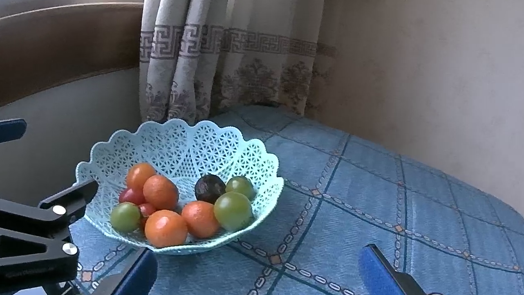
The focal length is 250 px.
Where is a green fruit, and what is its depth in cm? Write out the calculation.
Pixel: (234, 213)
Opposite edges: (224, 193), (242, 228)
Size in pixels = √((242 − 224)² + (228 − 193)²) = 39 px
Physical size ≈ 3.4 cm
Depth = focal length × physical size / size in pixels = 250 × 3.4 / 39 = 21.8 cm
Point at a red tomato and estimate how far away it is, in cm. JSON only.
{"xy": [129, 195], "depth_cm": 23.5}
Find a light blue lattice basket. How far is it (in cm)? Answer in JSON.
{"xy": [183, 152], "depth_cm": 32.6}
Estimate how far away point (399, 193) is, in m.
0.365
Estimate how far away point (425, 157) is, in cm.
100.1
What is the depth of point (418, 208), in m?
0.338
